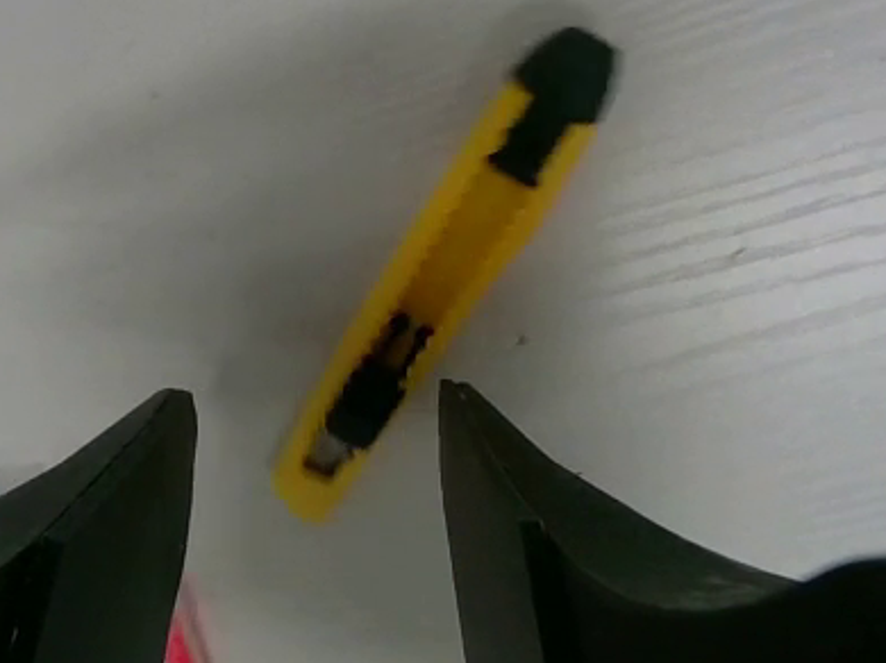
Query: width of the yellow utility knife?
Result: about 16 millimetres
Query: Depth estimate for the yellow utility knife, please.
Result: about 132 millimetres
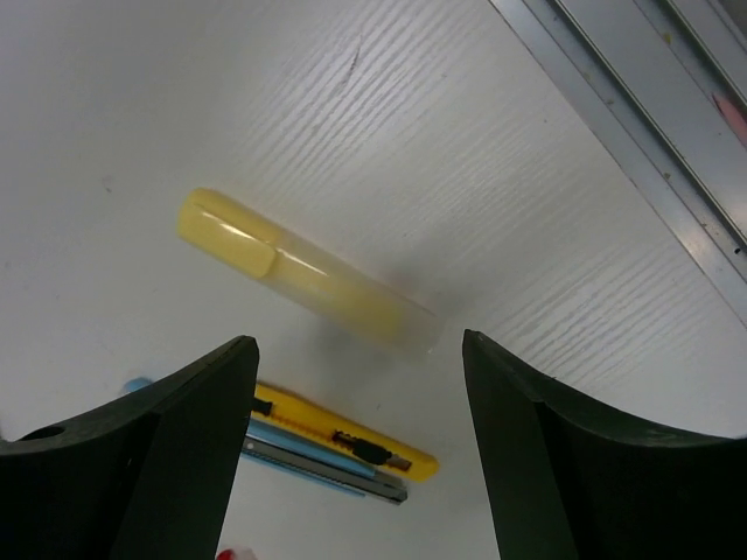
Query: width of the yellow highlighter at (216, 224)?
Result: about 26 millimetres
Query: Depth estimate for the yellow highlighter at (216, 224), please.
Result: about 188 millimetres
